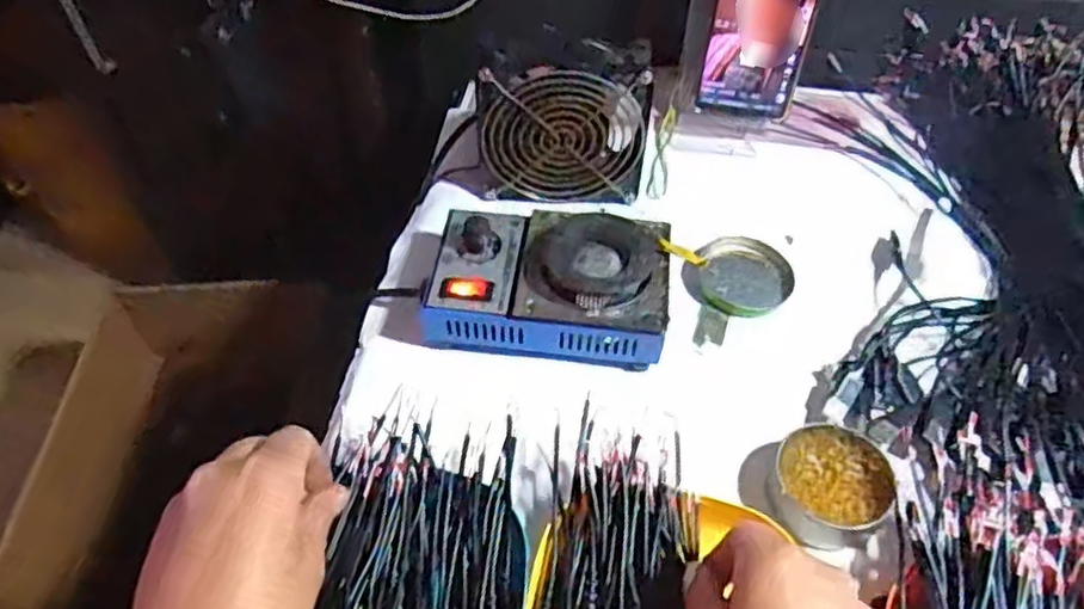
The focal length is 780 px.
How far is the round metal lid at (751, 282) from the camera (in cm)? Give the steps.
Endpoints: (699, 276), (794, 276)
Physical size ~ 6.7 cm
Size in the image = 794 - 699 = 95 px
Depth = focal length * physical size / size in the image = 780 * 6.7 / 95 = 55.0 cm
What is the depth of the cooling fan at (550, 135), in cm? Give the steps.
Endpoints: (476, 131), (646, 131)
Physical size ~ 12.1 cm
Size in the image = 646 - 476 = 170 px
Depth = focal length * physical size / size in the image = 780 * 12.1 / 170 = 55.5 cm
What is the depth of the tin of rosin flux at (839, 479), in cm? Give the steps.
Endpoints: (767, 487), (896, 487)
Physical size ~ 7.1 cm
Size in the image = 896 - 767 = 129 px
Depth = focal length * physical size / size in the image = 780 * 7.1 / 129 = 42.9 cm
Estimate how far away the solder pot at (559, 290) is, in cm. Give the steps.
Endpoints: (432, 270), (669, 298)
Physical size ~ 15.5 cm
Size in the image = sqrt((669 - 432)**2 + (298 - 270)**2) = 239 px
Depth = focal length * physical size / size in the image = 780 * 15.5 / 239 = 50.6 cm
